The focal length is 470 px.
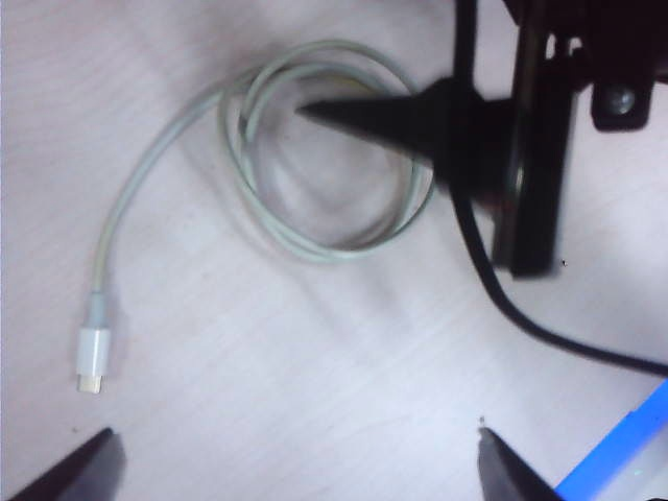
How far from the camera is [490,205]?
141 millimetres

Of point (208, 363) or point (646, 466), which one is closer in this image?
point (208, 363)

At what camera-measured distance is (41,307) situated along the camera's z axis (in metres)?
0.16

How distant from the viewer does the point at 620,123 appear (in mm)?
124

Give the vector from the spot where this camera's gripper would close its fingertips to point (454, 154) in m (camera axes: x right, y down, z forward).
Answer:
(0.042, -0.067, 0.046)

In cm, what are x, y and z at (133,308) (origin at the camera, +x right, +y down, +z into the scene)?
(-7.7, 2.1, 17.5)

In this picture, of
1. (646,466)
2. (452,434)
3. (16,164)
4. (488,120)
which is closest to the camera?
(488,120)

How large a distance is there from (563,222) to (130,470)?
226 mm

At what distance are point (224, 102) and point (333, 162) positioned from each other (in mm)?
48

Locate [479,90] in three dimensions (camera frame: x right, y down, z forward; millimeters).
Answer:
(63, -75, 220)

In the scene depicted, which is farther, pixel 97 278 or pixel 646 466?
pixel 646 466

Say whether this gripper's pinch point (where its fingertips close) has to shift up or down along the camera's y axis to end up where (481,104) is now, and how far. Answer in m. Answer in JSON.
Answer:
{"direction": "up", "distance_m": 0.078}

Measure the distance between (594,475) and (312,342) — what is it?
0.637 ft

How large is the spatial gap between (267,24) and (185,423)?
15.7cm

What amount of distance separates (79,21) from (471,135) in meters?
0.14

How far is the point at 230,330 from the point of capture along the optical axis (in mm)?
189

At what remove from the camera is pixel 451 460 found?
0.23m

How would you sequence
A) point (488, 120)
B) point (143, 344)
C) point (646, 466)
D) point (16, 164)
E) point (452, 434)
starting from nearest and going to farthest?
point (488, 120), point (16, 164), point (143, 344), point (452, 434), point (646, 466)

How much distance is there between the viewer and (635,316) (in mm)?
271

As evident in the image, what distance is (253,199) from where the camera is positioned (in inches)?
7.30

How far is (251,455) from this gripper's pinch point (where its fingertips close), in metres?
0.12

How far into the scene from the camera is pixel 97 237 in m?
0.17

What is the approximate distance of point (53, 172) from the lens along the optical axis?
0.16 m

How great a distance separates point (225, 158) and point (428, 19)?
0.11m

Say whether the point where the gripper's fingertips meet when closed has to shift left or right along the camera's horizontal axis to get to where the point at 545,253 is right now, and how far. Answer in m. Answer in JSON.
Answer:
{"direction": "right", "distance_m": 0.065}

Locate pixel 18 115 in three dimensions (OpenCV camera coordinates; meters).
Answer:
(-0.107, -0.045, 0.156)

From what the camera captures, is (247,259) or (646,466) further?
(646,466)
